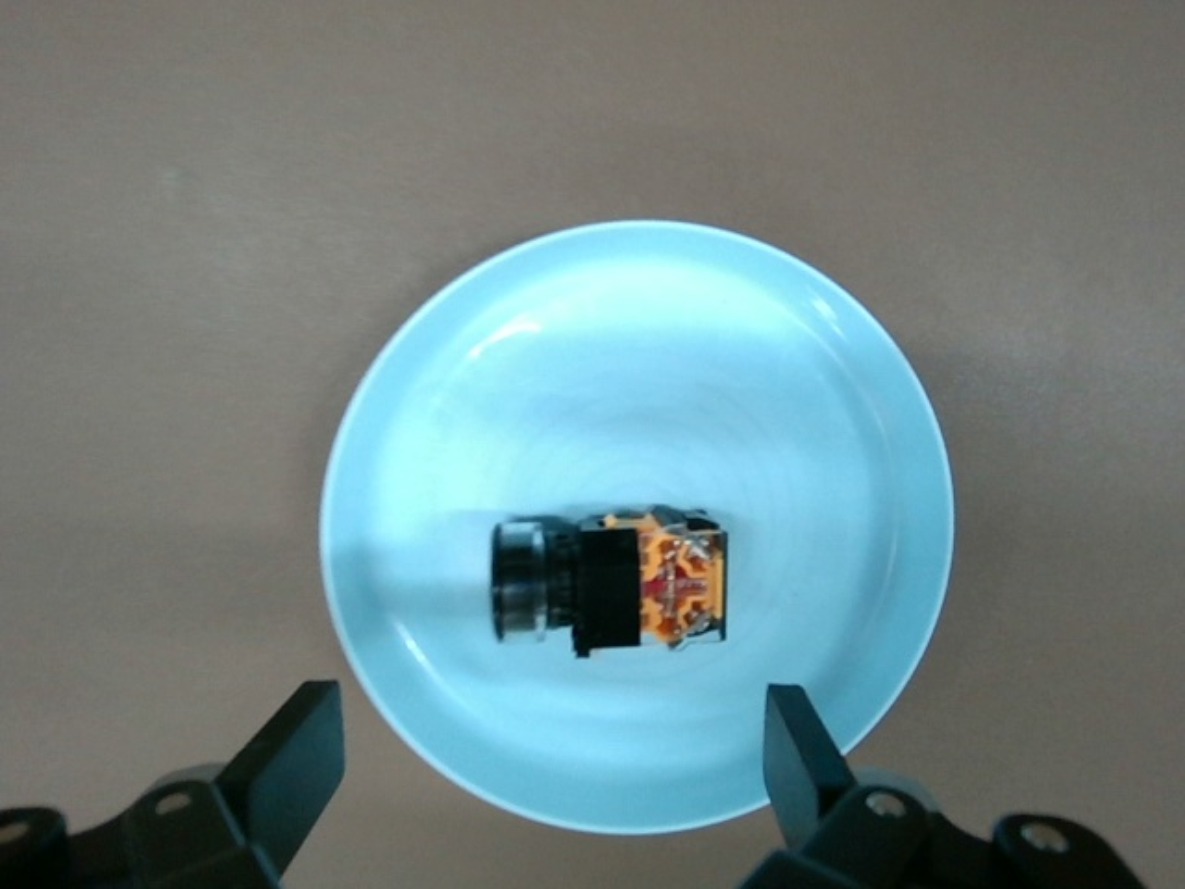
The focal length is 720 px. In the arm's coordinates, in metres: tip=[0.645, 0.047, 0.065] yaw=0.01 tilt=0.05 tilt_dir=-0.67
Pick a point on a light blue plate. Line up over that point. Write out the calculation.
Light blue plate: pixel (615, 362)
Spot straight below the gripper: (557, 624)
Error right in the picture: about 0.020 m
Error up in the picture: about 0.082 m
Picture right, in the arm's axes = (cos(yaw), sin(yaw)) = (cos(0.01), sin(0.01)) = (1.000, 0.010)
Picture up, in the arm's axes = (-sin(yaw), cos(yaw)) = (-0.010, 1.000)
Move = error right * picture right + error up * picture up = 0.020 * (1.000, 0.010) + 0.082 * (-0.010, 1.000) = (0.019, 0.082) m
Target = tip + move = (0.645, 0.047) + (0.019, 0.082) = (0.664, 0.129) m
Length of the move = sqrt(0.019^2 + 0.082^2) = 0.084 m
Lined up to begin with (within 0.02 m)? 0.084 >= 0.02, so no
